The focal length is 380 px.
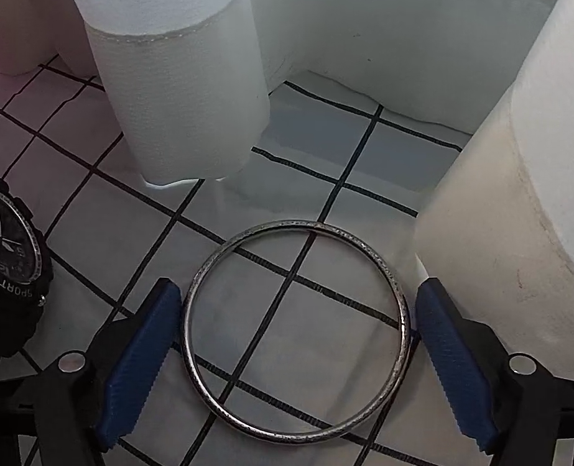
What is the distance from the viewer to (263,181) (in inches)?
5.51

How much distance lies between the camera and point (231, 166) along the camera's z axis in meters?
0.137

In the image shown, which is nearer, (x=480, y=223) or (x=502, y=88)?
(x=480, y=223)

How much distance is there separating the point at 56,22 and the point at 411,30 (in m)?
0.160

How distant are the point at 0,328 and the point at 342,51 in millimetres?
162

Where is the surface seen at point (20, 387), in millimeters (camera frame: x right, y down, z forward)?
(-62, 38, 68)

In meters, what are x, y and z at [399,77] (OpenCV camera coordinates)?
(0.045, -0.061, 0.139)

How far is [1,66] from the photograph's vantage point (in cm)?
17.3

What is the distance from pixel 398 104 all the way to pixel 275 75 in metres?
0.054

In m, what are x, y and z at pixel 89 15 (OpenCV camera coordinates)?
(-0.050, -0.053, 0.075)

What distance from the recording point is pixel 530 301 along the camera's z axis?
6.9 cm

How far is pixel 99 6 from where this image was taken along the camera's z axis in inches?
2.76

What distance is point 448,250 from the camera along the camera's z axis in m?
0.099

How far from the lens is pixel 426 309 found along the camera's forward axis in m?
0.105

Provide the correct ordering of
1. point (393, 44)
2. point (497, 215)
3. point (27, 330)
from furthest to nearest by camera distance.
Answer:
point (393, 44) → point (27, 330) → point (497, 215)

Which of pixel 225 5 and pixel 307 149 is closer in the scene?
pixel 225 5

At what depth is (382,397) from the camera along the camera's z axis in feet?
0.351

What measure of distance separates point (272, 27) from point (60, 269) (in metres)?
0.121

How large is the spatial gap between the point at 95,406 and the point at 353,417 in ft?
0.241

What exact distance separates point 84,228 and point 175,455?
0.089 meters

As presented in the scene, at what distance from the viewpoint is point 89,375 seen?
7.2 cm

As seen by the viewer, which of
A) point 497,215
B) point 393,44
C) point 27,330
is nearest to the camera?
point 497,215

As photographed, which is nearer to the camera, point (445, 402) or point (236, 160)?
point (445, 402)
